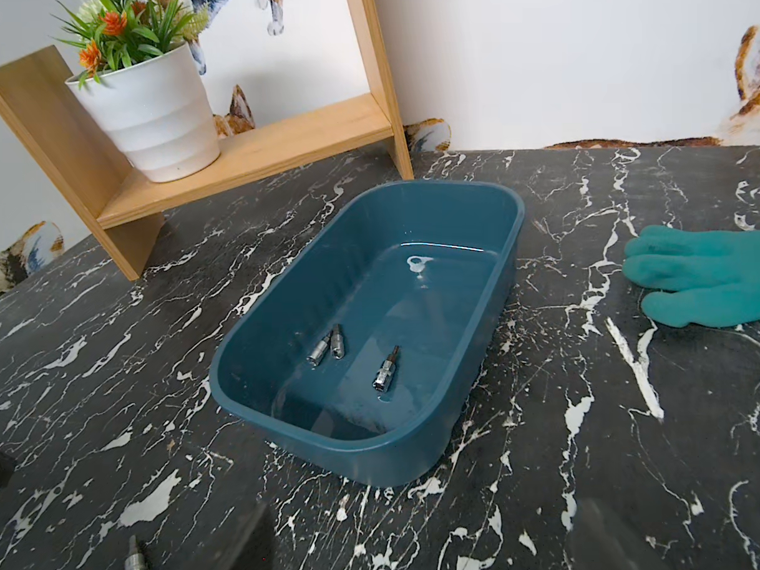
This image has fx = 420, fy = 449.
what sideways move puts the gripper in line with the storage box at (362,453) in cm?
3.1 cm to the left
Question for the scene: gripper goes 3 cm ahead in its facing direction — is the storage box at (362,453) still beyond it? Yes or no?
Yes
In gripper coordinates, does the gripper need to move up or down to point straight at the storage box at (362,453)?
Down
